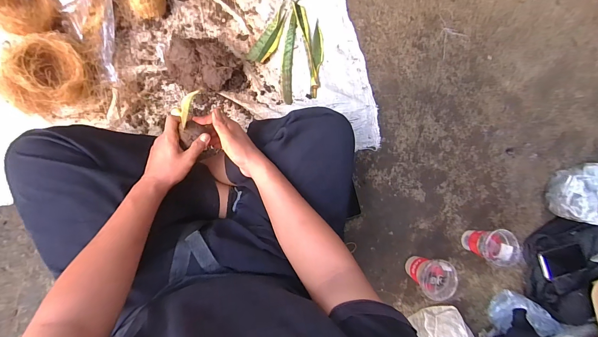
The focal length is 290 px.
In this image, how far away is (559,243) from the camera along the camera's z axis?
84.6cm

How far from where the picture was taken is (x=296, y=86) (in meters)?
0.767

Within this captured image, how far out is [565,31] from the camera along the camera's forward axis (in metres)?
0.860

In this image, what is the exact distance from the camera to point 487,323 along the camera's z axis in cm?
82.7

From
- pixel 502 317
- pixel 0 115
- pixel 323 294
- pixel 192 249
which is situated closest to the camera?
pixel 323 294

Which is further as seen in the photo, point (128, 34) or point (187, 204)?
point (128, 34)

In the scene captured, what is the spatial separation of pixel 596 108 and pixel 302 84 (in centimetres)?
89.2

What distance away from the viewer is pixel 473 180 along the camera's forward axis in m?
0.839

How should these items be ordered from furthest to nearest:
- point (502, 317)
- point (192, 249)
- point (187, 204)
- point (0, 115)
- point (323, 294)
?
point (502, 317) → point (0, 115) → point (187, 204) → point (192, 249) → point (323, 294)

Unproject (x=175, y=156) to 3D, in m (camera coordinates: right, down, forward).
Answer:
(-0.210, -0.020, 0.491)

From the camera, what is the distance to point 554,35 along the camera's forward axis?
863 millimetres

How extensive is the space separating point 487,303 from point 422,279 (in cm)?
32.1

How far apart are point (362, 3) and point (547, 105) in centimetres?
62.2

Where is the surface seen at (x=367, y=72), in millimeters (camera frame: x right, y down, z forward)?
(187, -264, 795)

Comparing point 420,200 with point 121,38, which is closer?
point 121,38

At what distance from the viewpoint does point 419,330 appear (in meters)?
0.788

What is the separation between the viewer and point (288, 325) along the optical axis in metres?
0.342

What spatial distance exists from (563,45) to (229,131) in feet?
3.344

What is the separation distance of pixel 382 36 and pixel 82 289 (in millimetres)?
852

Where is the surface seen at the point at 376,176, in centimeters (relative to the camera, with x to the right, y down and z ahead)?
(21.2, 2.2, 79.2)

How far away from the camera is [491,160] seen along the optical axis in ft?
2.758

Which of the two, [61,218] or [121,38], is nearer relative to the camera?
[61,218]

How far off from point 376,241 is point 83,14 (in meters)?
0.887
